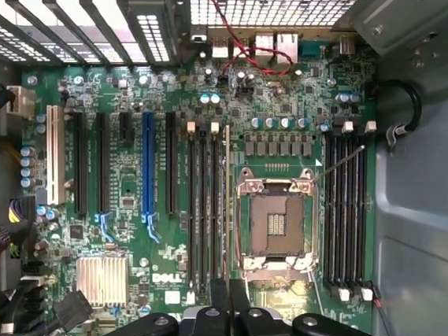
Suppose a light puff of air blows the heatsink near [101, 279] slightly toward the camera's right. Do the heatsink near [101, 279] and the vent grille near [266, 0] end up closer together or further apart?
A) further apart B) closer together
B
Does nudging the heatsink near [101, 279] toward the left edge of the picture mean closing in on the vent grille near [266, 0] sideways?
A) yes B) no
B
